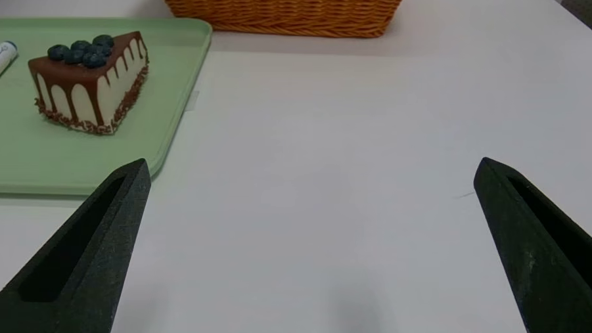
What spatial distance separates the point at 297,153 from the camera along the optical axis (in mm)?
302

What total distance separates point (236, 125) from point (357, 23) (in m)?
0.19

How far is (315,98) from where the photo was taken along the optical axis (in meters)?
0.36

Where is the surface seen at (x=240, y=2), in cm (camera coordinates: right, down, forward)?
(-5.6, -16.4, 43.3)

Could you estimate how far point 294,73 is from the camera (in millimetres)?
393

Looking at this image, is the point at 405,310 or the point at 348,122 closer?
the point at 405,310

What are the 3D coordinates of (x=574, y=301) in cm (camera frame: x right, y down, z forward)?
(5.0, 2.4, 7.7)

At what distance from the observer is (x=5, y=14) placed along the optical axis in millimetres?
498

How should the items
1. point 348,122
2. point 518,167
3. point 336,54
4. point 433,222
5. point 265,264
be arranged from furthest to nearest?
point 336,54 → point 348,122 → point 518,167 → point 433,222 → point 265,264

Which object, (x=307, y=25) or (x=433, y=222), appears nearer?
(x=433, y=222)

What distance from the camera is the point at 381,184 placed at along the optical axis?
278mm

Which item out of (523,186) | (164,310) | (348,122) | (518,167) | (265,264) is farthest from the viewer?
(348,122)

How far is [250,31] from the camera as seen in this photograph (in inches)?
18.11

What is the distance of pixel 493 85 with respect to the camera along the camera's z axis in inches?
14.98

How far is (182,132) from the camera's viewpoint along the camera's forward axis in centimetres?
31.9

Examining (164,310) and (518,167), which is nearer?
(164,310)

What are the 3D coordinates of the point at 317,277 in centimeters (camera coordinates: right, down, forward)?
(1.1, 5.8, 22.0)

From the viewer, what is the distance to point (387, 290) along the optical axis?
0.706ft

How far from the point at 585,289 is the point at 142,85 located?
0.36 metres

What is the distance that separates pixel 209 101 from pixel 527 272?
29.6 cm

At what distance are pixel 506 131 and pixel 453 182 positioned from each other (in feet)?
0.26

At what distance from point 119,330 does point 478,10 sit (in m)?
0.51

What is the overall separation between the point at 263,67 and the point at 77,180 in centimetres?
19.7
